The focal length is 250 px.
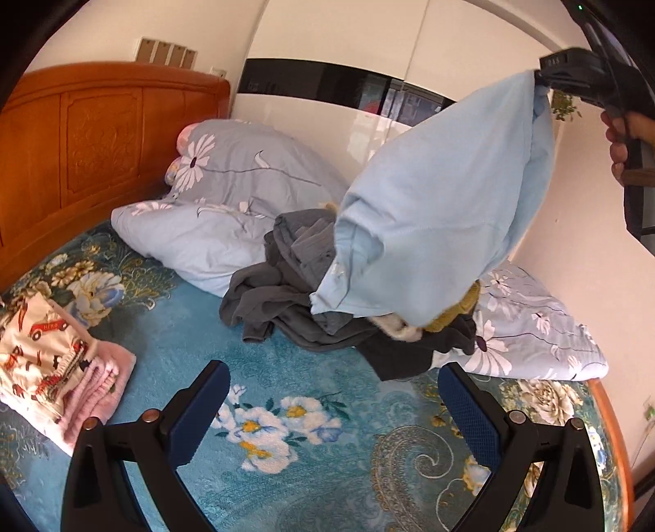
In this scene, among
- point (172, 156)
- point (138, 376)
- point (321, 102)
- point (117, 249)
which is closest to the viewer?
point (138, 376)

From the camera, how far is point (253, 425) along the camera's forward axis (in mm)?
320

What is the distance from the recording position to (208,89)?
896 millimetres

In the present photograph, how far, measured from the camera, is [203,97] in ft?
2.92

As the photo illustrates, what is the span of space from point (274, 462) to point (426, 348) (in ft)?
1.11

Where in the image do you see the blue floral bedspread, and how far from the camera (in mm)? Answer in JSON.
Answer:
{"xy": [287, 385], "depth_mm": 393}

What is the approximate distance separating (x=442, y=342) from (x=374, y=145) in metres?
1.37

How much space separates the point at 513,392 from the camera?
46.4 centimetres

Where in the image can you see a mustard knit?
(455, 313)

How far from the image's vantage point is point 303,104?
129.9 centimetres

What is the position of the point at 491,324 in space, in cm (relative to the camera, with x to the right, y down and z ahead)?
(43.9, 10.0, 58.3)

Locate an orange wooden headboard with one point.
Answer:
(82, 135)

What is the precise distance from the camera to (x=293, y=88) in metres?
1.24

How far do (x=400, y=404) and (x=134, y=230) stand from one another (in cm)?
73.1

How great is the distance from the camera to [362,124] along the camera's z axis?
4.333ft

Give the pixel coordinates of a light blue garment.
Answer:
[442,213]

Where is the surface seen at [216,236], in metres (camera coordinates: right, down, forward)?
(-0.249, -0.111, 0.498)

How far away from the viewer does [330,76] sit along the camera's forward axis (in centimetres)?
116.8

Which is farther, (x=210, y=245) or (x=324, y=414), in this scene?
(x=210, y=245)

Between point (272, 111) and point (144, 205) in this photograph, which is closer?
point (144, 205)

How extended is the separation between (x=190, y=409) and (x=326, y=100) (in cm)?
171.3
